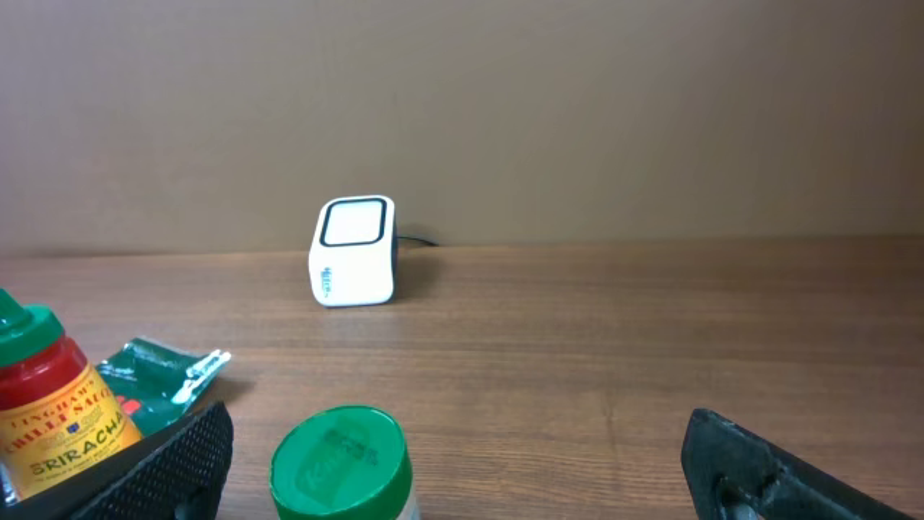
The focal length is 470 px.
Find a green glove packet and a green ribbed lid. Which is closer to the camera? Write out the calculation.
Green glove packet: pixel (159, 377), depth: about 39.3 cm
Green ribbed lid: pixel (341, 475), depth: about 21.1 cm
Compare the depths: 21.1 < 39.3
Closer to the camera: green ribbed lid
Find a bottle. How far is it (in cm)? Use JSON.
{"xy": [65, 425], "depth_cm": 22.7}
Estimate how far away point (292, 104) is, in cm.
58.6
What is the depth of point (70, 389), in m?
0.230
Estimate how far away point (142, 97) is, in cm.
60.1
